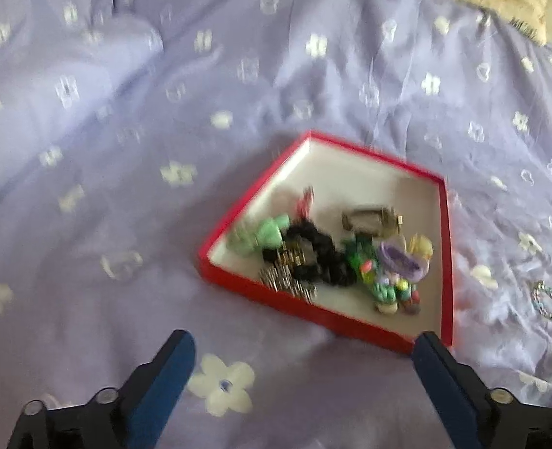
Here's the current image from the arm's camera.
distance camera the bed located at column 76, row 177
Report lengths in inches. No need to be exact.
The depth is 13 in.
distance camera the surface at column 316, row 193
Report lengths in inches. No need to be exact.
14 in from the camera.
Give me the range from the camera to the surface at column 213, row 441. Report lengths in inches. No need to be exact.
Close to 5 in.
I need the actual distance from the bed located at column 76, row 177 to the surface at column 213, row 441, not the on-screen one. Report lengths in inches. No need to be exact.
Roughly 14 in.
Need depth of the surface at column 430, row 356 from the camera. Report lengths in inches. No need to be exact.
3 in or so.
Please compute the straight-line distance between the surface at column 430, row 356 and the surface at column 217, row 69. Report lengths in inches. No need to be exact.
I'd say 23 in.
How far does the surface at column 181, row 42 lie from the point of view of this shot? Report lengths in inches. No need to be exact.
It's 22 in away.
